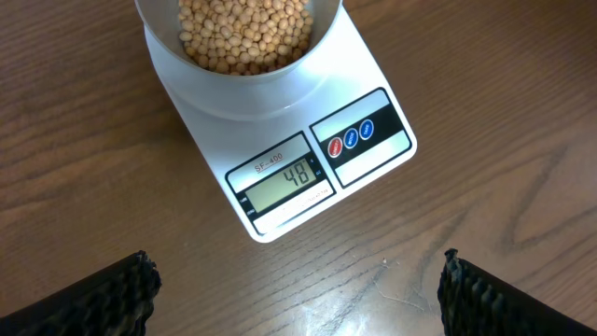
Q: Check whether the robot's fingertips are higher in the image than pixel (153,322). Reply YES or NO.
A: YES.
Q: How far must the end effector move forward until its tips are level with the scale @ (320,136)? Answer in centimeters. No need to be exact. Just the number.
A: 15
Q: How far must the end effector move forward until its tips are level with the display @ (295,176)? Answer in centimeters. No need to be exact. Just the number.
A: 13
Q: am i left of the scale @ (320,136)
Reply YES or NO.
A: YES.
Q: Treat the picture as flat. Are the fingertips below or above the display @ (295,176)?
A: Below.
